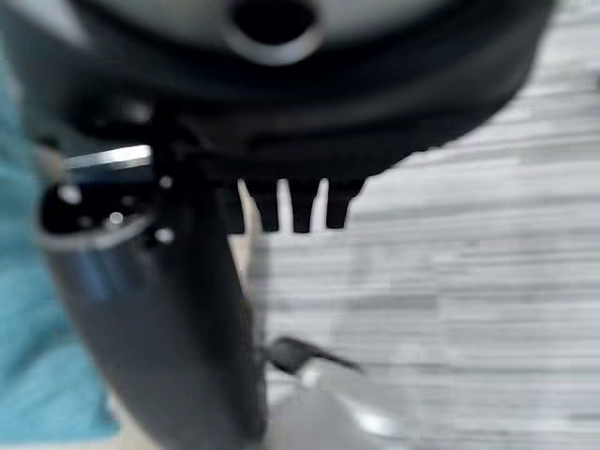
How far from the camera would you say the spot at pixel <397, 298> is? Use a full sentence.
From the viewpoint of this photo, the spot at pixel <397, 298> is 647 mm away.
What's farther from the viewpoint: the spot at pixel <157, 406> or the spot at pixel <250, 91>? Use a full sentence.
Seen from the camera, of the spot at pixel <157, 406> and the spot at pixel <250, 91> the further one is the spot at pixel <157, 406>.
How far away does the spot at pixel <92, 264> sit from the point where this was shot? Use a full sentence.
From the lens, the spot at pixel <92, 264> is about 53 mm away.
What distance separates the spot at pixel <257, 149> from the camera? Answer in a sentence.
The distance from the camera to the spot at pixel <257, 149> comes out to 61 mm.
